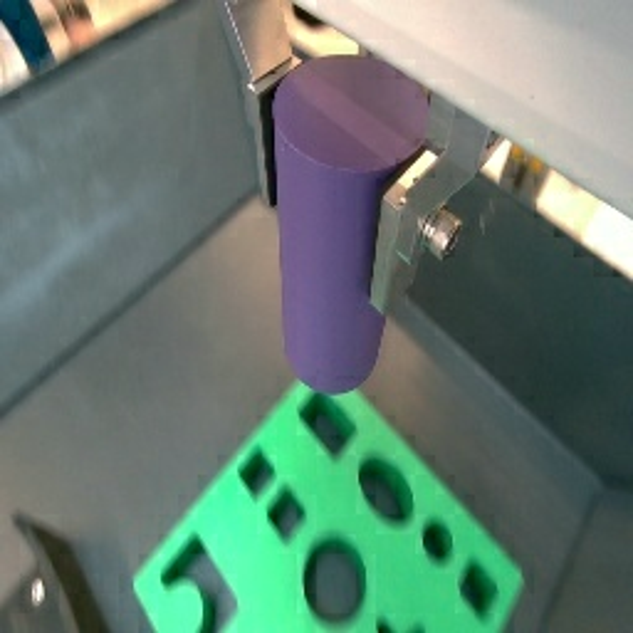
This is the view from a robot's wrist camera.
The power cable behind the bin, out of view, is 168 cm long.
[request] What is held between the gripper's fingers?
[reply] A purple cylinder
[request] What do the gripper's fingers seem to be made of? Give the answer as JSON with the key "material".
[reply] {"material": "metal"}
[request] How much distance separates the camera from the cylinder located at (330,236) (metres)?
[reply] 0.131
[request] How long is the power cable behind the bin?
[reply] 168 cm
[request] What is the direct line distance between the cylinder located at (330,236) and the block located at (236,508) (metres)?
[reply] 0.269
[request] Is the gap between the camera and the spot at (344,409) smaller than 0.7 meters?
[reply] Yep.
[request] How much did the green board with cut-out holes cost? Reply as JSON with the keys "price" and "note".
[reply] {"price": null, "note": "The photo can't show what it cost."}
